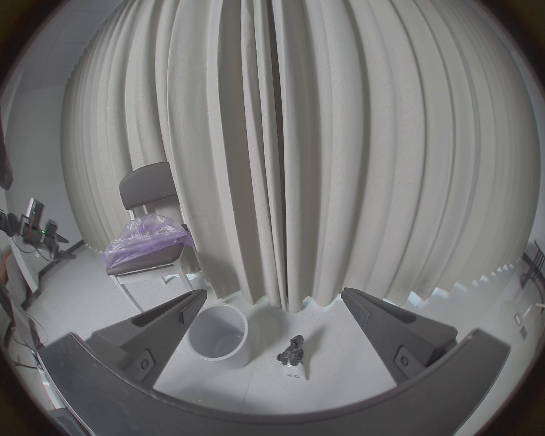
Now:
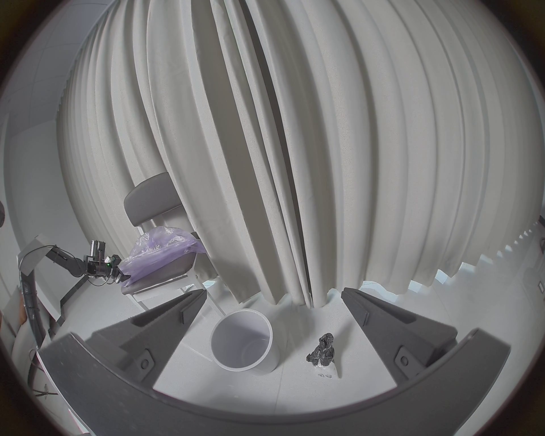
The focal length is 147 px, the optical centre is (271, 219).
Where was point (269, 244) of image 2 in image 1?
[254, 245]
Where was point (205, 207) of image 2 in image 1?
[200, 202]
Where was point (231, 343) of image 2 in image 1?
[206, 335]
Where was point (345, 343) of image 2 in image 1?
[315, 347]
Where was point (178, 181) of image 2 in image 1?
[178, 174]
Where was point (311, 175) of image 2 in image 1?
[301, 189]
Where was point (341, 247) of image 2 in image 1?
[321, 258]
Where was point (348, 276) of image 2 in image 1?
[324, 286]
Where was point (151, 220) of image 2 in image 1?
[143, 206]
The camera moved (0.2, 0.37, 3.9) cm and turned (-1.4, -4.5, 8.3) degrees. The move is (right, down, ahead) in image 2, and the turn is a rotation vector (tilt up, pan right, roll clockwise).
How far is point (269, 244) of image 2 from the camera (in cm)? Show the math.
Same point in image 1: (254, 245)
Lens distortion: small
Without the rotation = (254, 245) rotated by (1.4, 4.5, -8.3) degrees = (269, 243)
Shift in y = 243 - 244 = -1 px, too small to triangulate
Depth by eye ≈ 60.0 cm
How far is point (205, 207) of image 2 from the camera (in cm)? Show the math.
Same point in image 1: (200, 202)
Lens distortion: too large to triangulate
Depth by eye ≈ 55.2 cm
